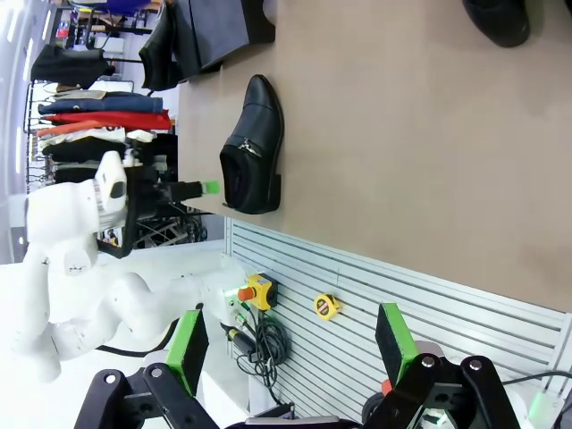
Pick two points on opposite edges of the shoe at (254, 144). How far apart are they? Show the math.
True span ~ 10.1 cm
Opposite edges: (225, 143), (279, 145)
Span in pixels = sqrt((279 - 225)**2 + (145 - 143)**2) = 54 px
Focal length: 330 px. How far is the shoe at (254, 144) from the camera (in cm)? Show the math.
Distance = focal length * true span / span in pixels = 330 * 10.1 / 54 = 61.7 cm
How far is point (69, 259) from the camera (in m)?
0.43
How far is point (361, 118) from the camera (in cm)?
45.2
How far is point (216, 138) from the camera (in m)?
0.80
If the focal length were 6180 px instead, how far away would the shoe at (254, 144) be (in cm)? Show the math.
Distance = focal length * true span / span in pixels = 6180 * 10.1 / 54 = 1155.9 cm
